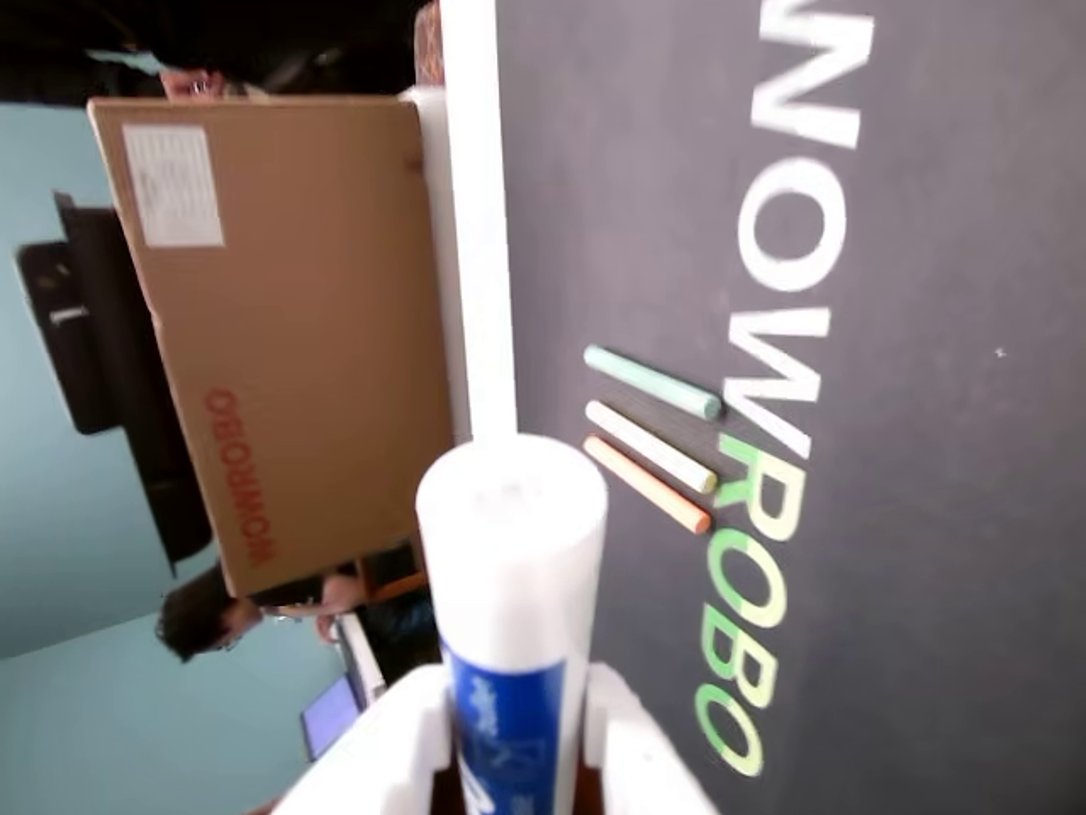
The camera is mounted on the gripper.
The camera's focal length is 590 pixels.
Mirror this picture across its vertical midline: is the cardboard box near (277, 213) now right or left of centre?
right
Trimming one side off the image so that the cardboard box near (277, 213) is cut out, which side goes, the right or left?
left
